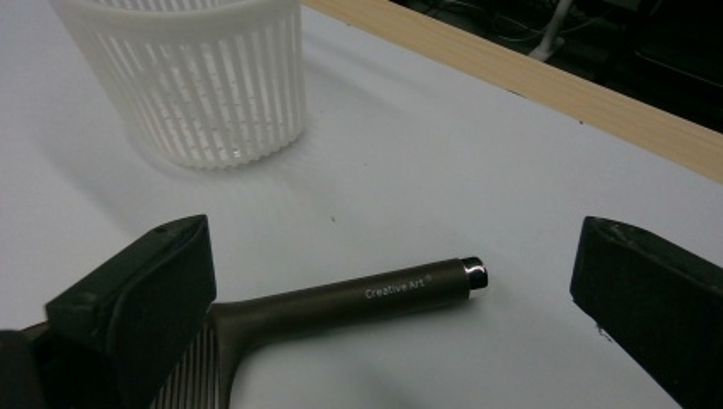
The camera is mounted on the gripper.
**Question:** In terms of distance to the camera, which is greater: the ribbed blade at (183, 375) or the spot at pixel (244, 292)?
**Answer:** The spot at pixel (244, 292).

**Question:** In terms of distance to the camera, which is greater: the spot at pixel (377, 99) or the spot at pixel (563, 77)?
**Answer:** The spot at pixel (563, 77), I'd say.

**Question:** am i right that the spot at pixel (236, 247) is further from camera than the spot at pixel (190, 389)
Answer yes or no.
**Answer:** Yes.

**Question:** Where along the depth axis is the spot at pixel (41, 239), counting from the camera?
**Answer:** Somewhere near 18.4 centimeters.

